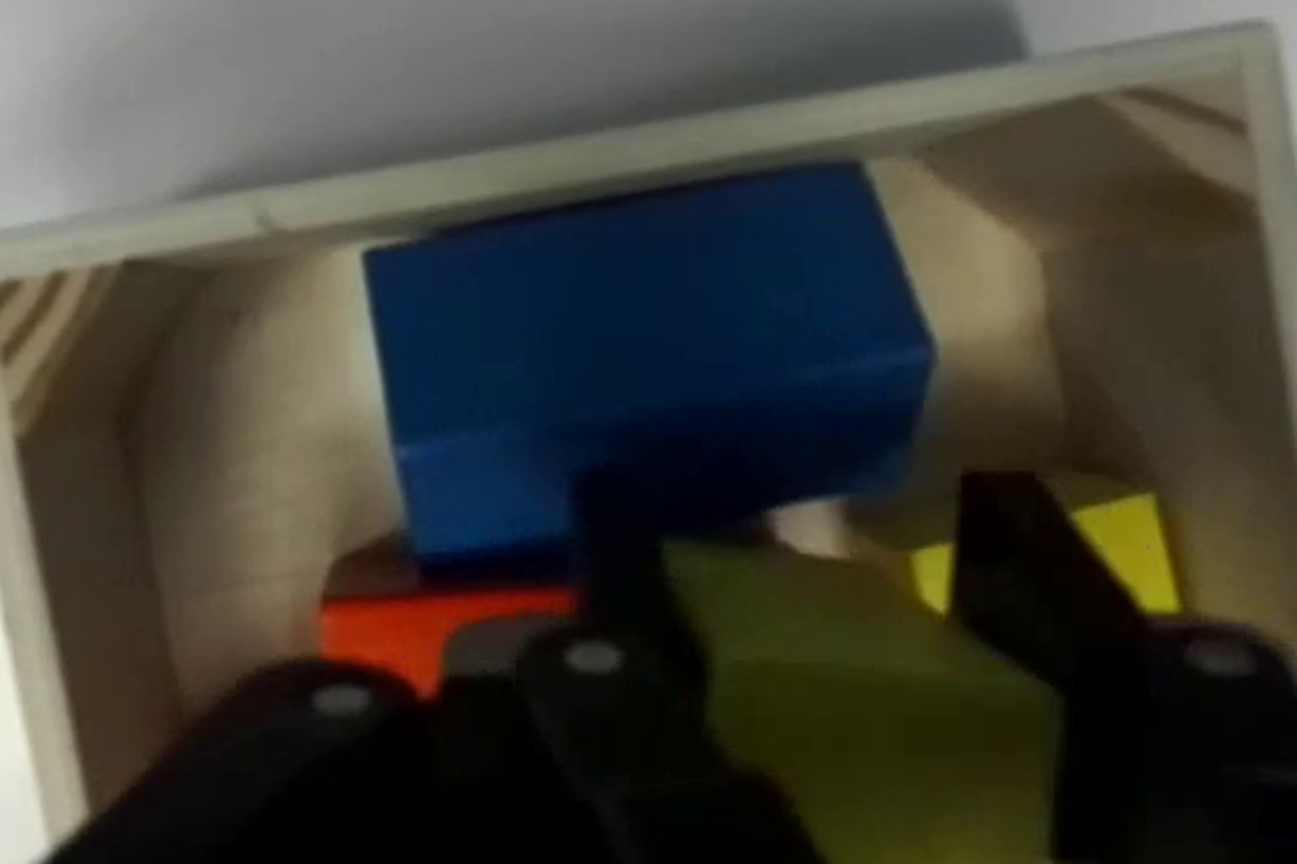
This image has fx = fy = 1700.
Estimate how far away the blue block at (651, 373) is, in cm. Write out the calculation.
Real size ≈ 6.0 cm
Opposite edges: (384, 424), (924, 323)
Size in pixels = √((924 − 384)² + (424 − 323)²) = 549 px
Depth = focal length × real size ÷ size in pixels = 1700 × 6.0 ÷ 549 = 18.6 cm
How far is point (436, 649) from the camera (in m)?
0.195
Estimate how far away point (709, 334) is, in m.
0.188
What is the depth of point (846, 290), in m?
0.190
